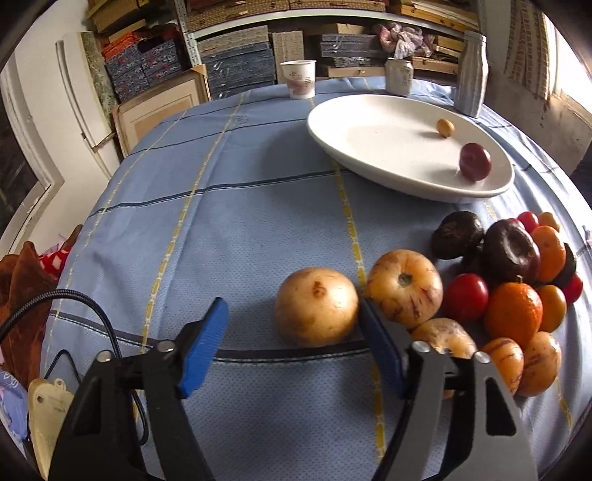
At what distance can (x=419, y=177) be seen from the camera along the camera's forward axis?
0.622 ft

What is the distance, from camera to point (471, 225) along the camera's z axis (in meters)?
0.117

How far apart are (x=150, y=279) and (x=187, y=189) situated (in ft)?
0.388

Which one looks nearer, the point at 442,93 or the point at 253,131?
the point at 253,131

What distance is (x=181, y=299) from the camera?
15.1 cm

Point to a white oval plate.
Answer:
(373, 140)

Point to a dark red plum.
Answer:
(475, 161)

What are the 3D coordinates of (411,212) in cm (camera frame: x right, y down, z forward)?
(10.2, -2.7, 17.4)

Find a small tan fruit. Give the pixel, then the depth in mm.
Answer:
[445, 127], 224 mm

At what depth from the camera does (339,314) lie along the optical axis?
10.1 cm

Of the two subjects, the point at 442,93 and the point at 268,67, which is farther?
the point at 268,67

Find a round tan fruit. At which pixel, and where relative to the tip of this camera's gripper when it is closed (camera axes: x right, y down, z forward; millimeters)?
(316, 306), offset (11, -6, -30)

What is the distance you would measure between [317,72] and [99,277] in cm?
145.1

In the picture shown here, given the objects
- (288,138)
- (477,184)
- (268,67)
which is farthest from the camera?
(268,67)

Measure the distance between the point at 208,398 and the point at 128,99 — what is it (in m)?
1.656

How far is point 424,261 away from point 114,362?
160mm

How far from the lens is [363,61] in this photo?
93.9 cm

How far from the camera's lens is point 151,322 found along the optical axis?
5.53 inches

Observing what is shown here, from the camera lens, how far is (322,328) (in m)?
0.099

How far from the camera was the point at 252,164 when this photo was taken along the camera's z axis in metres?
0.249

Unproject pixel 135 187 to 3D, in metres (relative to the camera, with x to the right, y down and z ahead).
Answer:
(-0.224, -0.081, 0.262)
